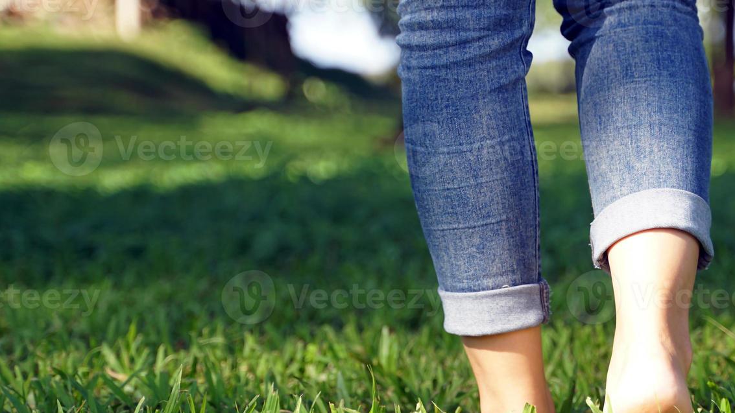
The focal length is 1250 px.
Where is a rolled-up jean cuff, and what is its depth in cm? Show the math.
Pixel: (652, 219)
Edge pixels: (591, 227), (710, 214)
Size in pixels = √((710 - 591)² + (227 - 214)²) = 120 px
True size ≈ 12.0 cm
Depth = focal length · true size / size in pixels = 1250 · 12.0 / 120 = 125.0 cm
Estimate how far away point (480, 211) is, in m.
1.261
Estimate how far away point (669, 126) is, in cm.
128.6
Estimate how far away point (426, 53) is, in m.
1.271
